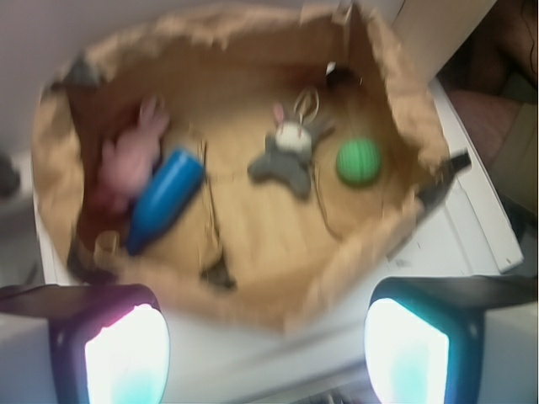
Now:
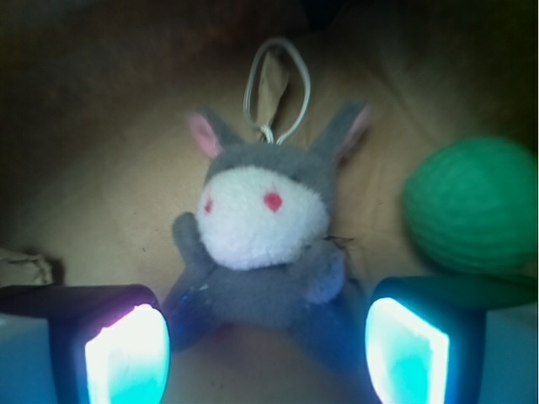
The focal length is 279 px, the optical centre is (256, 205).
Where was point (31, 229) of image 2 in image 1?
[197, 126]
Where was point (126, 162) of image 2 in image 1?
[243, 114]
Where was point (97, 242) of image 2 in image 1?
[223, 139]
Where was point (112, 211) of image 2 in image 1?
[232, 130]
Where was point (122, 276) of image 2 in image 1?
[231, 154]
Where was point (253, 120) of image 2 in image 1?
[295, 113]
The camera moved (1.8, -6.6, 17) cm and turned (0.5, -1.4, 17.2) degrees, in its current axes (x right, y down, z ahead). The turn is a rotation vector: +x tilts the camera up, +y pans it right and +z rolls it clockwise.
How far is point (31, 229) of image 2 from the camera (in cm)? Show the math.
In image 1: (197, 126)
Lens distortion: too large to triangulate
Depth by eye ≈ 10.5 cm
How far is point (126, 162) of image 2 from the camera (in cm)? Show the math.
In image 1: (243, 114)
Lens distortion: small
Without the rotation = (243, 114) rotated by (-0.5, 1.4, -17.2) degrees = (224, 124)
Shift in x = 224 - 126 = 98 px
Pixels from centre = 224 - 256 = -32 px
Depth = (focal length * move right - pixels from centre * move ahead) / shift = (279 * 1.8 - (-32) * 17) / 98 = (502.2 - (-544)) / 98 = 1046.2 / 98 = 10.7 cm
